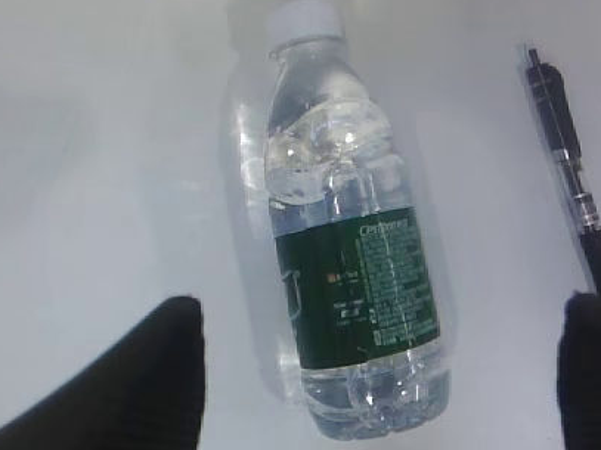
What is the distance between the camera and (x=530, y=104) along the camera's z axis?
0.34m

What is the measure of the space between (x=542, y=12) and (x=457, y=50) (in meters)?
0.05

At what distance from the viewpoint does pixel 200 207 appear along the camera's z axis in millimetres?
330

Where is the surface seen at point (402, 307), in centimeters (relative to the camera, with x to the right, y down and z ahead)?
(3.9, 3.1, 27.8)

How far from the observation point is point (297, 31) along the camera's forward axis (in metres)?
0.29

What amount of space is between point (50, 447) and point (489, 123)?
0.30 meters

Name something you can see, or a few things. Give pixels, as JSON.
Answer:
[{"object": "water bottle", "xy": [347, 267]}]

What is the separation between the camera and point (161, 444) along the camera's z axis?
104 millimetres

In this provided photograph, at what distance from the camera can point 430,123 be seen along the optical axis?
0.34 metres

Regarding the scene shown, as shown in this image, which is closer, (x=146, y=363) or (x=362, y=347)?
(x=146, y=363)

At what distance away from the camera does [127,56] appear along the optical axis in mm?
330

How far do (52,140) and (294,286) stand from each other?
0.416 feet

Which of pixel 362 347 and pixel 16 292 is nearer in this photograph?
pixel 362 347

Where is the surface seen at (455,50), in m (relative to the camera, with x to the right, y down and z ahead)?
(0.075, -0.085, 0.344)

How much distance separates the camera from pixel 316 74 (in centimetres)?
29.2

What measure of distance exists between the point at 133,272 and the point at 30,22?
0.390 feet

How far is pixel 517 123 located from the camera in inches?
13.57

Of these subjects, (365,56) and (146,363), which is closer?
(146,363)
